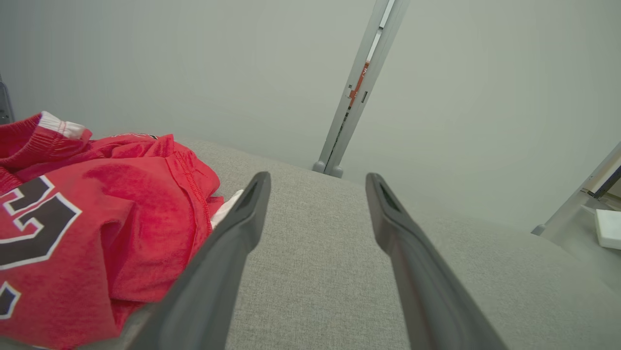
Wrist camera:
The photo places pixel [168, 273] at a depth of 182 mm.
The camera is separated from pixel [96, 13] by 581 mm.
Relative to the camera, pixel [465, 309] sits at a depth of 54 mm.
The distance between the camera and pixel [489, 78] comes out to 680 mm.
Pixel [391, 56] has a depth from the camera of 651 mm.
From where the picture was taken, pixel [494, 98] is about 708 mm away.
